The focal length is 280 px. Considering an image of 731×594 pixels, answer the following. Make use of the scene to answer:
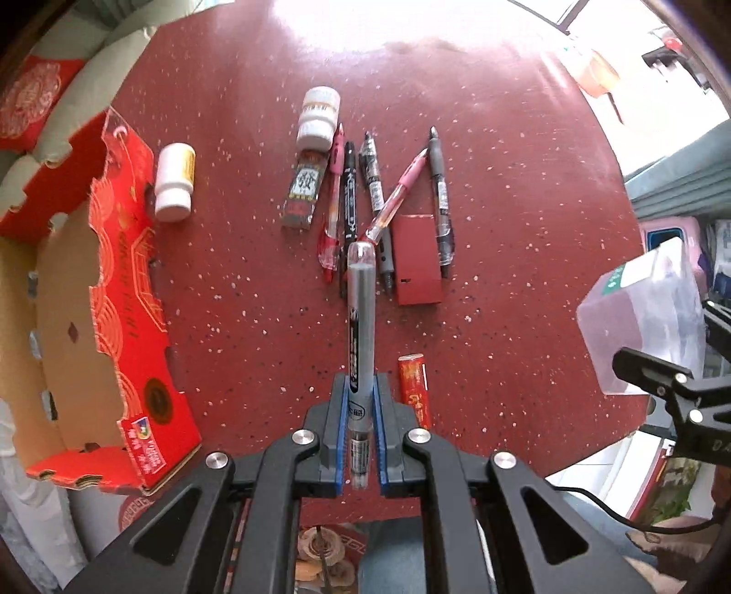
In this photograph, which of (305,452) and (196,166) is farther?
(196,166)

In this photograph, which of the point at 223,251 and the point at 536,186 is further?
the point at 536,186

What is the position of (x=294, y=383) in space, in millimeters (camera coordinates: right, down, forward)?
(-48, 53, 200)

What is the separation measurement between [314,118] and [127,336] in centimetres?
21.1

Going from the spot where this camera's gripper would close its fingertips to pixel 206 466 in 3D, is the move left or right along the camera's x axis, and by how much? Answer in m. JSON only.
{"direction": "left", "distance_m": 0.041}

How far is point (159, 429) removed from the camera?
0.14 metres

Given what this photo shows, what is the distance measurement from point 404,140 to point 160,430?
0.985ft

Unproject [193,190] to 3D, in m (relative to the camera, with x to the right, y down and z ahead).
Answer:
(-0.146, -0.107, 0.201)

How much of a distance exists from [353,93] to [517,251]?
21.7 centimetres

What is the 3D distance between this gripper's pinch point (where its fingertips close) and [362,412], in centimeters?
2.6

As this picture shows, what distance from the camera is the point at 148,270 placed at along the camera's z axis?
182mm

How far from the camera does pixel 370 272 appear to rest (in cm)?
9.6

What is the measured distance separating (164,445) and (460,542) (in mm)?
187

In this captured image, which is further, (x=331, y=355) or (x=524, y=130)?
(x=524, y=130)

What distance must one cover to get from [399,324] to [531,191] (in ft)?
0.63

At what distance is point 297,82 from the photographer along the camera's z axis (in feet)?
0.70

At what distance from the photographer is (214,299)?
0.20 m

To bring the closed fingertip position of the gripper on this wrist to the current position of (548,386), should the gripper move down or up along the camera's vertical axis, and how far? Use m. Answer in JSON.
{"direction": "down", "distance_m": 0.035}

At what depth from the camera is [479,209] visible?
0.22m

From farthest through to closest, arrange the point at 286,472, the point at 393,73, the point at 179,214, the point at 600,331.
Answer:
the point at 393,73 > the point at 179,214 > the point at 600,331 > the point at 286,472

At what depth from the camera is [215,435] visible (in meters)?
0.19

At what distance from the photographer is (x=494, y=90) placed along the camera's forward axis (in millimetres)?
231

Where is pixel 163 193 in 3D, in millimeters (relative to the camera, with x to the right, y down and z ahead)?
(-156, -94, 169)

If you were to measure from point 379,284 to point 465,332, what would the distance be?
78mm

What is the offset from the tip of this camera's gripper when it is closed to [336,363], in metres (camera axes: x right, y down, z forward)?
(-0.017, 0.003, 0.072)

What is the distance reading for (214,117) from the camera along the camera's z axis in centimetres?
20.5

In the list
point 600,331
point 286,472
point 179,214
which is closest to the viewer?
point 286,472
